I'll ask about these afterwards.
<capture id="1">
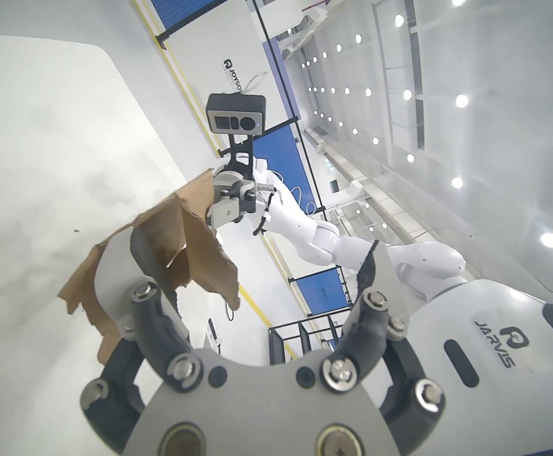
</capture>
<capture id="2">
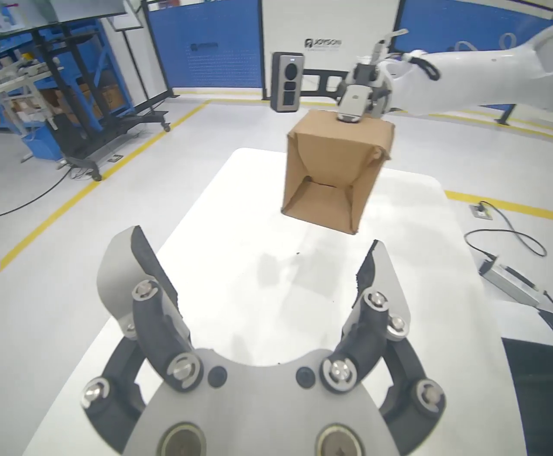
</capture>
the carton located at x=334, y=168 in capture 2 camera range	17 cm
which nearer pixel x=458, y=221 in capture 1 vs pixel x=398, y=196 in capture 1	pixel x=458, y=221 in capture 1
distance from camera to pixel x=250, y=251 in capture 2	39 cm
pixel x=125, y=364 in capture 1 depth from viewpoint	7 cm
